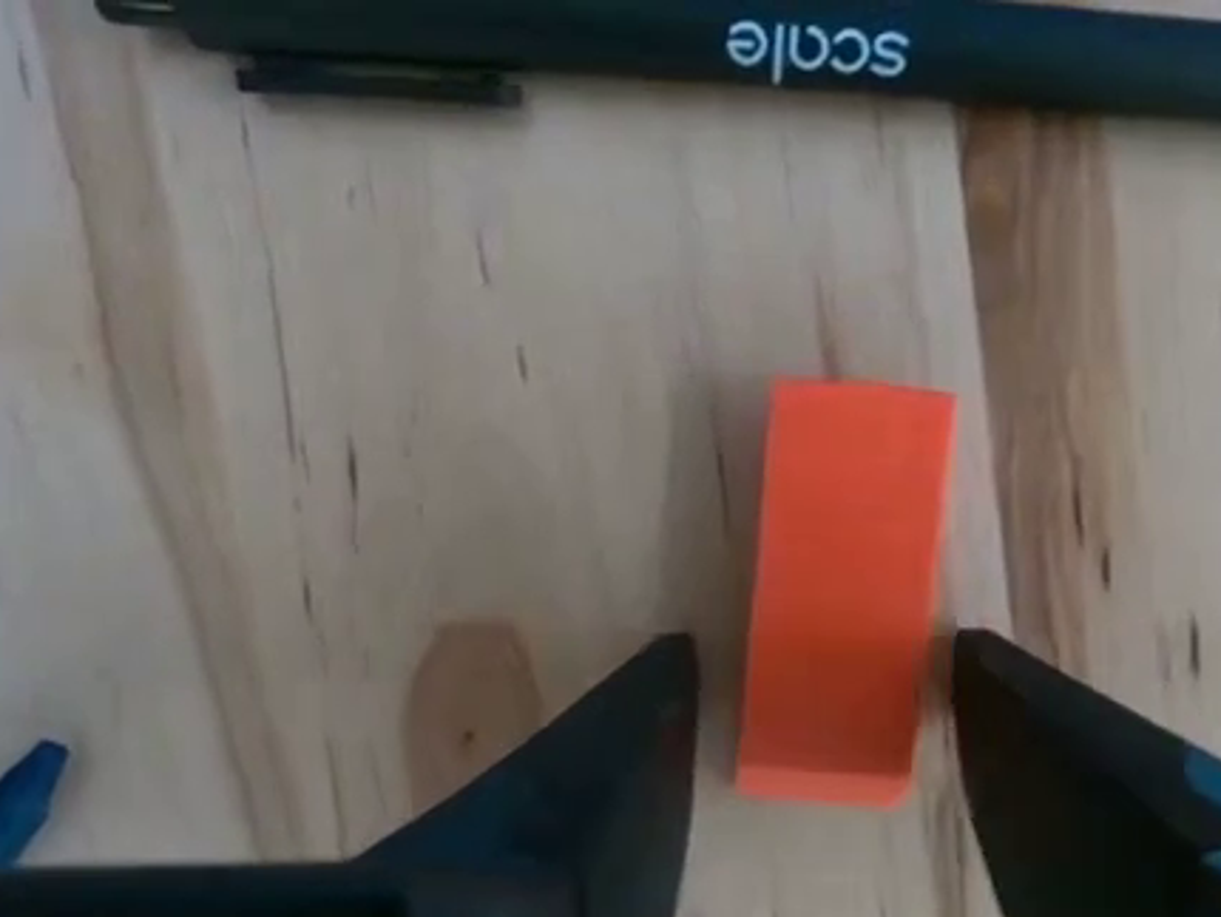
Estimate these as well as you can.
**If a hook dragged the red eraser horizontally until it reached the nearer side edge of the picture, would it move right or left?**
right

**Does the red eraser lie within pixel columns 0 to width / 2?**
no

